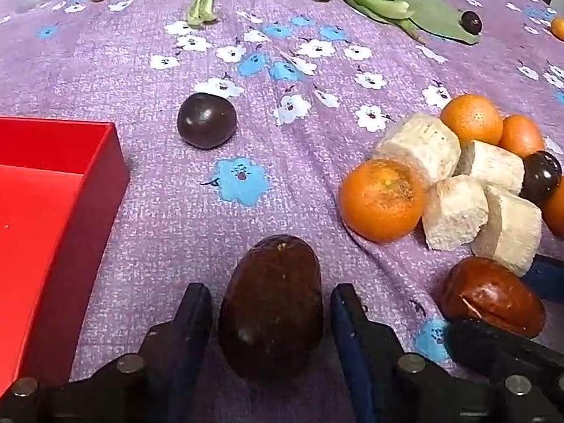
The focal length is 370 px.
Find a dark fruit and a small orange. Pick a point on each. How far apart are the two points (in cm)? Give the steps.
Dark fruit: pixel (204, 118), depth ≈ 16.3 cm
Small orange: pixel (471, 115), depth ≈ 15.8 cm
Difference in the image plane ≈ 13.0 cm
Depth difference = 16.3 - 15.8 = 0.5 cm
Distance = √(difference in the image plane² + depth difference²) = √(13.0² + 0.5²) = 13.0 cm
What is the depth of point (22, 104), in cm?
19.4
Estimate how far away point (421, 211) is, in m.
0.132
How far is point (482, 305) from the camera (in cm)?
10.7
